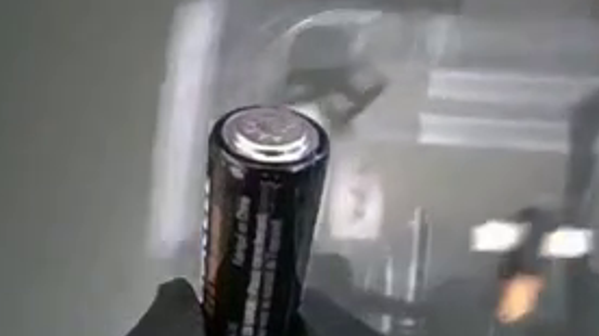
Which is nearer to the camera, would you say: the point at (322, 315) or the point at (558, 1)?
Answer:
the point at (322, 315)
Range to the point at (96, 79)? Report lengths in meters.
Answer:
~0.303 m
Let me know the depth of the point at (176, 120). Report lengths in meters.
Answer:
~0.300 m
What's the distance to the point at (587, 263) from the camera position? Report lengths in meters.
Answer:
~0.288 m
